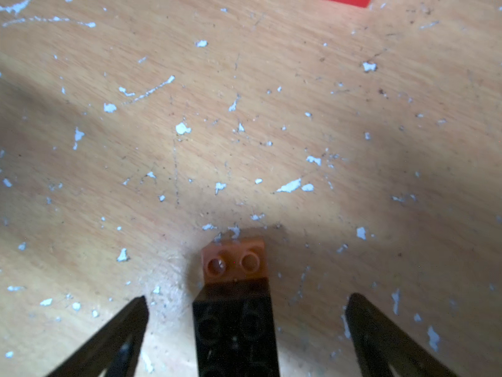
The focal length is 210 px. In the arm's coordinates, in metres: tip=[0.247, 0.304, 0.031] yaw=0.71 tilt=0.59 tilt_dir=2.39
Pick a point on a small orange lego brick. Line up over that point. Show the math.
Small orange lego brick: at (235, 261)
Spot straight below the gripper: (242, 307)
Error right in the image ≈ -0.004 m
Error up in the image ≈ 0.017 m
Image right, in the arm's axes = (cos(yaw), sin(yaw)) = (cos(0.71), sin(0.71)) = (0.758, 0.652)
Image up, in the arm's axes = (-sin(yaw), cos(yaw)) = (-0.652, 0.758)
Move = error right × image right + error up × image up = -0.004 × (0.758, 0.652) + 0.017 × (-0.652, 0.758) = (-0.014, 0.010) m
Target = tip + move = (0.247, 0.304) + (-0.014, 0.010) = (0.233, 0.314) m
Length of the move = √((-0.014)² + 0.010²) = 0.017 m
Lined up before moving (within 0.02 m)? 0.017 < 0.02, so yes
